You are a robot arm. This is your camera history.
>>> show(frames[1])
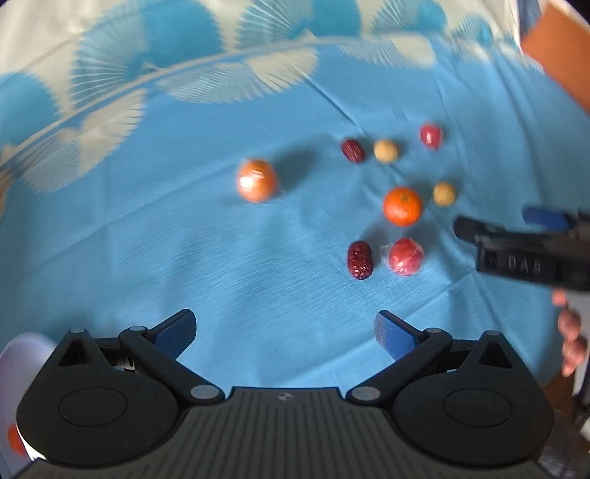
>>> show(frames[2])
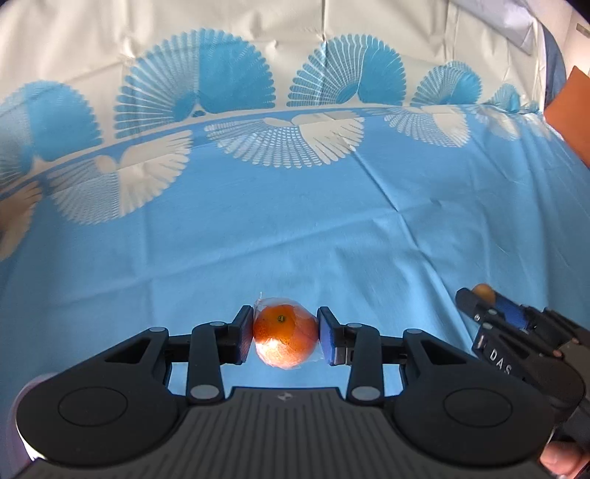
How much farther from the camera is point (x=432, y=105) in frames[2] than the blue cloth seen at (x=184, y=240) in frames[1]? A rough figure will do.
11 inches
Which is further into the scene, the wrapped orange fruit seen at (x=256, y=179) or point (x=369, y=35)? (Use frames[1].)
point (x=369, y=35)
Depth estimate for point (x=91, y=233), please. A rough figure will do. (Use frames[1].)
approximately 10 inches
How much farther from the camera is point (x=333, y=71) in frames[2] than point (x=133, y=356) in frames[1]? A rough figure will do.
13 inches
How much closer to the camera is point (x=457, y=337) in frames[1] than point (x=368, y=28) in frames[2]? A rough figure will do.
7 inches
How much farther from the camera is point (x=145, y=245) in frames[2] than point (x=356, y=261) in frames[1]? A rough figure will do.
3 inches
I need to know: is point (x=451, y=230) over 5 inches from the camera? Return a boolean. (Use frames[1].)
true
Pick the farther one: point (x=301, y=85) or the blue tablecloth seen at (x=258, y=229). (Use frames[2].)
point (x=301, y=85)
